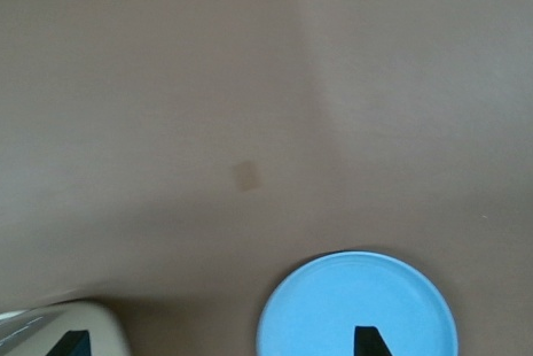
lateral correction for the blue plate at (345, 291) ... right
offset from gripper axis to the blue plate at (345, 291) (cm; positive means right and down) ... (10.6, 8.9)
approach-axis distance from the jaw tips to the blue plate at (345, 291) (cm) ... 29.1
